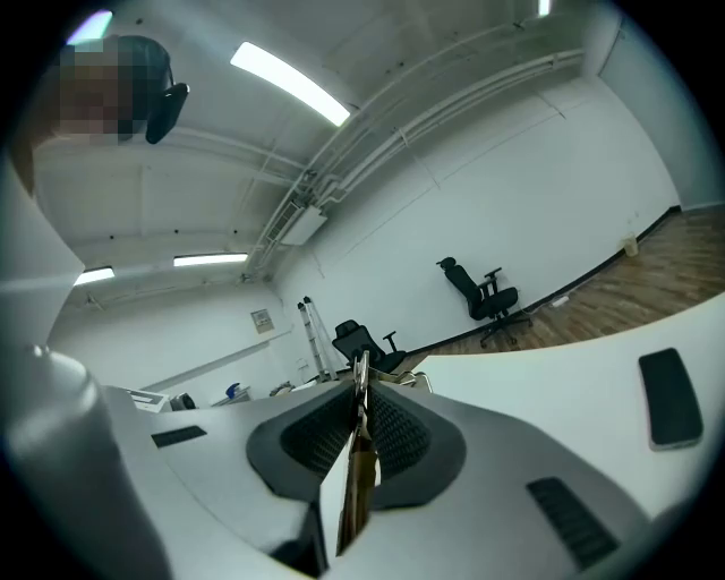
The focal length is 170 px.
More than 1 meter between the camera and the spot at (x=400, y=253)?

Yes.

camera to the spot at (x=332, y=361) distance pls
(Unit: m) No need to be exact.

The spot at (x=332, y=361) appears at a camera distance of 3.5 meters.

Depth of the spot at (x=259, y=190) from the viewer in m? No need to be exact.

In this image, the depth of the spot at (x=259, y=190) is roughly 2.1 meters.

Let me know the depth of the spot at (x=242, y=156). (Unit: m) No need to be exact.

Relative to the camera, the spot at (x=242, y=156) sits at a depth of 1.6 meters.

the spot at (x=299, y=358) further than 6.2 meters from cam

No.

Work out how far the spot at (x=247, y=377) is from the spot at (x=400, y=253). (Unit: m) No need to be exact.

In the real scene, the spot at (x=247, y=377) and the spot at (x=400, y=253) are separated by 3.6 meters, point to point.

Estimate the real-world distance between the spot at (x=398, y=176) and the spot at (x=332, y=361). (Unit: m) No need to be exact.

The spot at (x=332, y=361) lies at a distance from the spot at (x=398, y=176) of about 3.7 meters.

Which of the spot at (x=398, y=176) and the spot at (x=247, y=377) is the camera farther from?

Between the spot at (x=398, y=176) and the spot at (x=247, y=377), the greater distance from the camera belongs to the spot at (x=247, y=377).

